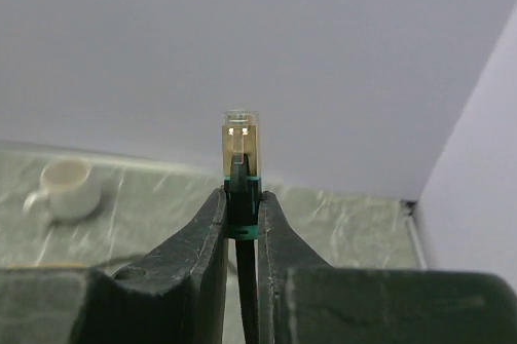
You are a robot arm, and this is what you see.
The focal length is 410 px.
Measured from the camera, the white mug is 26.0 inches away.
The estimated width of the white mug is 3.9 inches.
